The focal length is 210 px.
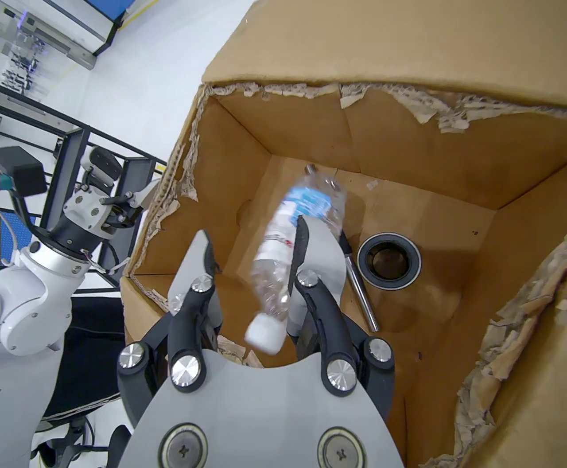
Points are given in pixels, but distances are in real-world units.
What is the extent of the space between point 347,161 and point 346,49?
13.1 cm

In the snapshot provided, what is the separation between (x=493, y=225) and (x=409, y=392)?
0.653 feet

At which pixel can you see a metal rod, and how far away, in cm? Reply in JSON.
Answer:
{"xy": [361, 293], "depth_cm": 25.8}

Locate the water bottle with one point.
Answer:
(310, 204)

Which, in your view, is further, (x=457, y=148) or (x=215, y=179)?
(x=215, y=179)

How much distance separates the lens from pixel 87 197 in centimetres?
28.2

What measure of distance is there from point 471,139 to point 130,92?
3.039 metres

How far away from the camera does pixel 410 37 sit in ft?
0.403

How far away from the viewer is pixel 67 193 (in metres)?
0.840

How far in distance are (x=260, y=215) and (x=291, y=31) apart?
0.764ft

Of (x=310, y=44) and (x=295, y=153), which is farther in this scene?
(x=295, y=153)

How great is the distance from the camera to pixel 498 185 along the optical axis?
0.560 ft

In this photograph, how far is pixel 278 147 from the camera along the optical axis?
310 millimetres

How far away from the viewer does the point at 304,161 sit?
320 millimetres

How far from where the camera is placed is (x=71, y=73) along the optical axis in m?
3.065

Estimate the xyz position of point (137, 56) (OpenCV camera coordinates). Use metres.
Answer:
(-1.575, -2.025, 2.308)

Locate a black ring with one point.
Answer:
(388, 262)

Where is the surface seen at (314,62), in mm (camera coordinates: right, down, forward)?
(31, -129, 156)

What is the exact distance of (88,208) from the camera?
278mm

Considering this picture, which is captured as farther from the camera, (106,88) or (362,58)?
(106,88)
